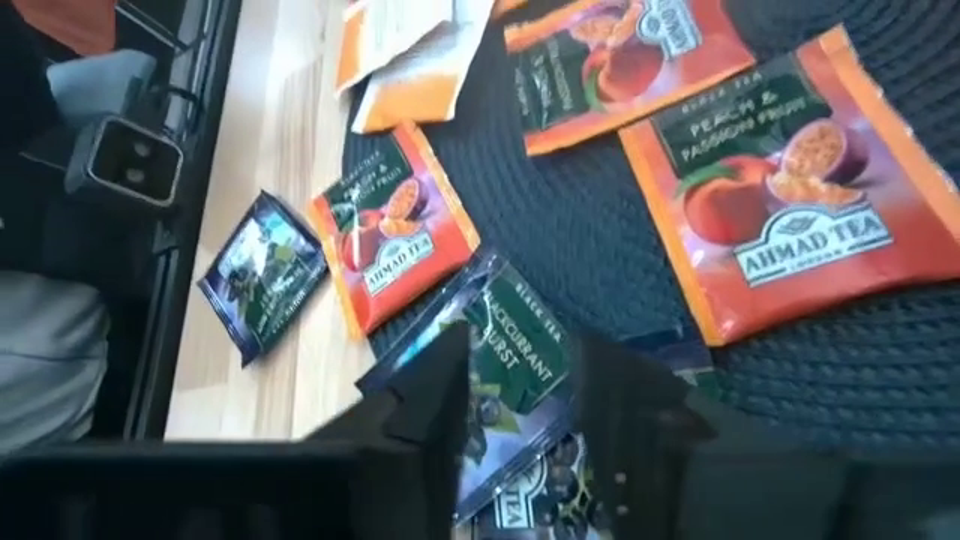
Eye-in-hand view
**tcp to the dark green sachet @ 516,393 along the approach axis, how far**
3.2 centimetres

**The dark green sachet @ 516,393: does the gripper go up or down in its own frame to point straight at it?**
down

